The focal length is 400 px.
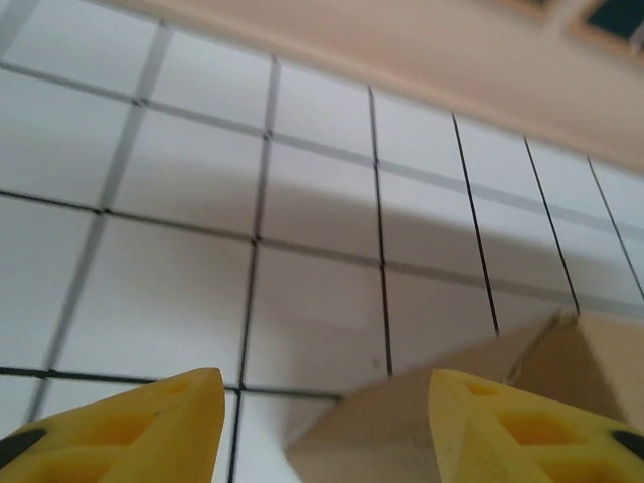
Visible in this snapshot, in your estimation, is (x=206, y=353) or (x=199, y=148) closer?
(x=206, y=353)

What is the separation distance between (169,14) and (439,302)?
1.131 feet

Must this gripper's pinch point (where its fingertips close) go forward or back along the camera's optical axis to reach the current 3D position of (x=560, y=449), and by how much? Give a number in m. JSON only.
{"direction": "back", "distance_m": 0.034}

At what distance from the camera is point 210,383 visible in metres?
0.085

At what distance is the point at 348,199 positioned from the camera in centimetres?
32.7

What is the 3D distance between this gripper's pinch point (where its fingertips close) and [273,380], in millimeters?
157

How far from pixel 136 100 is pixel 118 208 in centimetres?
9.8

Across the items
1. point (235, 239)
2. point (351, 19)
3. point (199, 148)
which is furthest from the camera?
point (351, 19)

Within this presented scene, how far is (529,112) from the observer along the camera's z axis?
46.9 cm

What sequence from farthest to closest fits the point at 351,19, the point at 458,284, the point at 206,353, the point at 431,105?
the point at 431,105 > the point at 351,19 > the point at 458,284 > the point at 206,353

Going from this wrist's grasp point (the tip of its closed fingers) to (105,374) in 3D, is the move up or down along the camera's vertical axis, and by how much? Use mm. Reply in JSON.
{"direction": "down", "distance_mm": 36}

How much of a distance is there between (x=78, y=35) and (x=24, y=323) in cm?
23.2

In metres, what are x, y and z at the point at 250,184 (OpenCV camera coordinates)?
(-0.053, -0.045, 0.301)

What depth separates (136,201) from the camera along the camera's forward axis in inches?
10.35

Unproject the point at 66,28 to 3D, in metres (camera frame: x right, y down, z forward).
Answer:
(-0.199, -0.169, 0.309)

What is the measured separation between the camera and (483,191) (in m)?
0.392

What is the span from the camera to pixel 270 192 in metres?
0.303

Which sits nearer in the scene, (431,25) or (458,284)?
(458,284)

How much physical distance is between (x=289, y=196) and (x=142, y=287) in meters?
0.125

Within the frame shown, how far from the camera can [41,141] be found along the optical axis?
0.259 metres

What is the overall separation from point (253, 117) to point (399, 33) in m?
0.179

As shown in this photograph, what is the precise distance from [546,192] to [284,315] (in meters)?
0.334

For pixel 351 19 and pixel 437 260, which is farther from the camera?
pixel 351 19

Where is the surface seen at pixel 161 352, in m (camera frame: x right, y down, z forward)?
(-0.091, 0.062, 0.226)

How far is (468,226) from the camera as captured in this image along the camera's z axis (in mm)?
361

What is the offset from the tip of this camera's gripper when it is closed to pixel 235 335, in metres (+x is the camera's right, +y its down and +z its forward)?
(-0.053, 0.022, 0.151)

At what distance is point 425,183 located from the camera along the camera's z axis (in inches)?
14.50
